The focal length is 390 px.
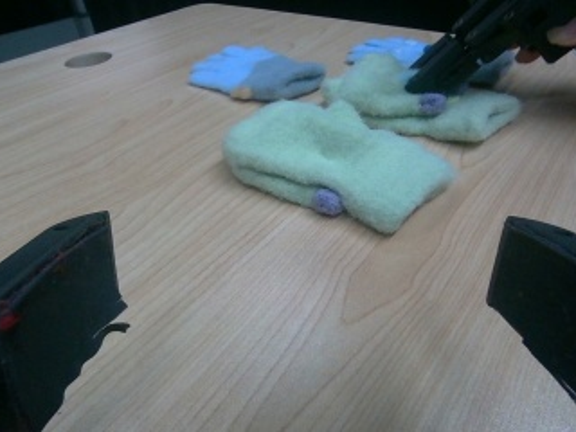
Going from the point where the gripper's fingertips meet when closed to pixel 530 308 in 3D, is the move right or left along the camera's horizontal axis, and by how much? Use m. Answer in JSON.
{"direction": "right", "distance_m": 0.048}

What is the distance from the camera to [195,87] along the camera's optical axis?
0.334 metres

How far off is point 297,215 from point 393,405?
10.0 cm

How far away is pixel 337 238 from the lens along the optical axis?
18.6 cm

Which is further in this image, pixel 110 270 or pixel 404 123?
pixel 404 123

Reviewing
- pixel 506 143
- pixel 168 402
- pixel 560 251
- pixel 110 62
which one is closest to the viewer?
pixel 560 251

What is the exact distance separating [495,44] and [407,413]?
210 mm

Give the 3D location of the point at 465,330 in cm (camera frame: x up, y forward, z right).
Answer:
(-4.2, 14.8, 6.5)

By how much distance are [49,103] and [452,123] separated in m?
0.318

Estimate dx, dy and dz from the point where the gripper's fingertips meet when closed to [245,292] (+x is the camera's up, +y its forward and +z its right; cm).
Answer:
(-2.4, 4.8, -2.1)

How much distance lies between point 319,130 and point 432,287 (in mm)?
100

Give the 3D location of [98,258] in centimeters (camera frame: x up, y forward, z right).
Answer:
(-0.9, 7.9, -4.0)

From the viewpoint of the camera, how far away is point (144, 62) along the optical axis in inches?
15.49

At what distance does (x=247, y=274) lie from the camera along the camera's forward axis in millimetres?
170

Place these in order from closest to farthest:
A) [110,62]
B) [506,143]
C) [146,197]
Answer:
[146,197], [506,143], [110,62]

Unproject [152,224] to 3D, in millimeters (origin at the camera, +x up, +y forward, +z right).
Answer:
(-4, 197, -70)

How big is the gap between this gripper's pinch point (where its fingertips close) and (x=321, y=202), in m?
0.081

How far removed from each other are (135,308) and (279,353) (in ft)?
0.205

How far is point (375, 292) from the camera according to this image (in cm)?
16.2

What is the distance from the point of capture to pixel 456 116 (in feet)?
0.820

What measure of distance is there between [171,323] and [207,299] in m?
0.017

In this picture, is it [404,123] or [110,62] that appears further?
[110,62]

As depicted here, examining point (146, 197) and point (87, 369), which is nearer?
point (87, 369)

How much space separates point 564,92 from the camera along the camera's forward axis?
0.304 meters

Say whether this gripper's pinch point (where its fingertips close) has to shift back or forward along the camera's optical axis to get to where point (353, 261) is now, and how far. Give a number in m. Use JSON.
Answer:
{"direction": "forward", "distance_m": 0.061}

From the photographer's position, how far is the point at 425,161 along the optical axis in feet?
0.663

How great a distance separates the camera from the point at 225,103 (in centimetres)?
30.6
